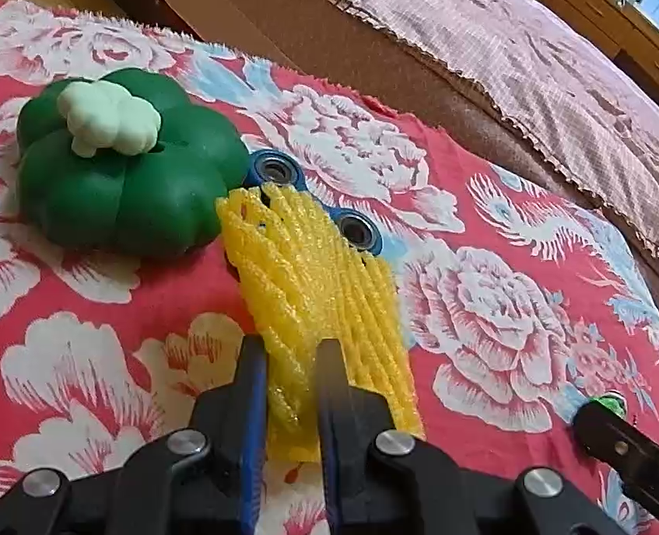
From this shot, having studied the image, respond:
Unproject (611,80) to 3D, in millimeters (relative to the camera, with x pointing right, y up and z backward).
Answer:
(1024, 639, -1400)

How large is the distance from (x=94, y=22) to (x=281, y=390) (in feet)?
0.804

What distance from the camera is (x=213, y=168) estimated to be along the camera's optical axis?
17.2 centimetres

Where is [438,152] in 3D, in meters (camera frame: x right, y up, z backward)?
(0.074, 0.076, -0.309)

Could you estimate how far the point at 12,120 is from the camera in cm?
16.6

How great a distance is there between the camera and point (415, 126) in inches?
12.42

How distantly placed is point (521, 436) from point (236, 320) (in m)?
0.136

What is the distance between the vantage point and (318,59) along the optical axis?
0.830m

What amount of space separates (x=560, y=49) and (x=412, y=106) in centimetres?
76.3

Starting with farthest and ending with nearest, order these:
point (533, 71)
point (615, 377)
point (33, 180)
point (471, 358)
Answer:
point (533, 71) → point (615, 377) → point (471, 358) → point (33, 180)

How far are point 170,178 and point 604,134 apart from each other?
0.804 meters

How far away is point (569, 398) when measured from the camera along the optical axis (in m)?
0.225

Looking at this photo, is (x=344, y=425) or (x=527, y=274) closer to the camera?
(x=344, y=425)

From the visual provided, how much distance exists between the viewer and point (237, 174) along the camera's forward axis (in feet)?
0.610

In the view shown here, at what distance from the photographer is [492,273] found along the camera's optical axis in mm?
256

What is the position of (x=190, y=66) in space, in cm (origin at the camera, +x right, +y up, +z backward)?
(-7.8, 11.3, -24.5)

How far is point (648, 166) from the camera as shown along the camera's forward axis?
75.3 cm

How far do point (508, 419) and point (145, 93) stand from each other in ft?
0.682

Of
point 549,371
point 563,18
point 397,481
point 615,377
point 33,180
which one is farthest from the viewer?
point 563,18

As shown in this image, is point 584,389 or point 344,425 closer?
point 344,425

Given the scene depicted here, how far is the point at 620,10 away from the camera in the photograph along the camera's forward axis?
2203 millimetres

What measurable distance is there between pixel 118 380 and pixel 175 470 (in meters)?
0.076

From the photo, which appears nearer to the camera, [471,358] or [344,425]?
[344,425]
